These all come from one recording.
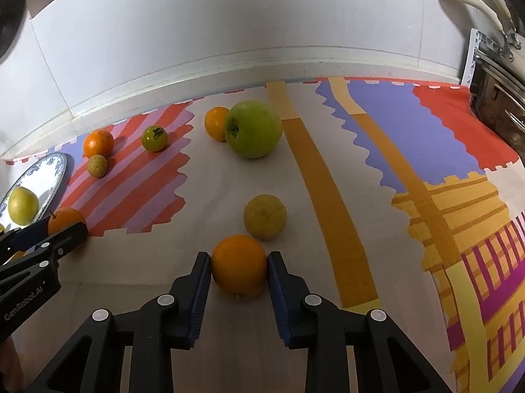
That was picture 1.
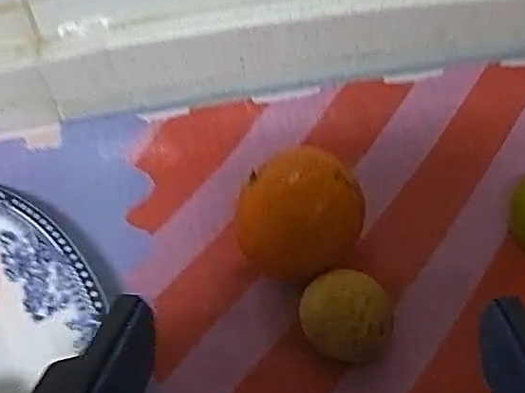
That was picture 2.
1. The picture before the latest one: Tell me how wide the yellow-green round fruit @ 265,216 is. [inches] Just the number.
1.0
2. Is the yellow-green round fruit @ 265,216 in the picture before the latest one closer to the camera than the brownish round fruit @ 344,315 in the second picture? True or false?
True.
